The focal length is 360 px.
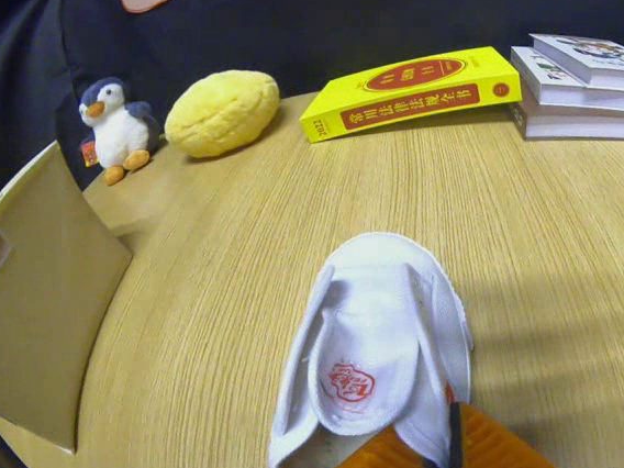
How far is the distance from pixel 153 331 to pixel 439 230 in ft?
0.853

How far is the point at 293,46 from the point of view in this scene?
2.106 ft

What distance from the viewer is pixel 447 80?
1.141ft

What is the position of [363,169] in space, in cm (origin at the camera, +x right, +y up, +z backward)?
(4.8, 7.4, -35.5)

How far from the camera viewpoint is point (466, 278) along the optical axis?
21.8 centimetres

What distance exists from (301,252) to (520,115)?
11.16 inches

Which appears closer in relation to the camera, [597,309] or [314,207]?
[597,309]

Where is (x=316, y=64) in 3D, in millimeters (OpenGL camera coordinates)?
(-20, 385, -656)

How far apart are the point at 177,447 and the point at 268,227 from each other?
0.223 meters

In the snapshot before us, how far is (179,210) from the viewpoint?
0.422 meters

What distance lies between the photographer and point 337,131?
1.385 feet

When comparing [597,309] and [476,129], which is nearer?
[597,309]

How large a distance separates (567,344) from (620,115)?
30.8 centimetres

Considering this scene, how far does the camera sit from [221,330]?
25.8 centimetres

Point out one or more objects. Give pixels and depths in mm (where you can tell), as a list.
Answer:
- yellow plush (223, 113): 447 mm
- tan storage box (31, 303)
- penguin plush (115, 127)
- yellow book (415, 91): 361 mm
- white canvas shoe (377, 336): 145 mm

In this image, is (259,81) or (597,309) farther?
(259,81)

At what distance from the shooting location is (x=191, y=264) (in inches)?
13.10

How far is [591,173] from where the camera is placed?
254mm
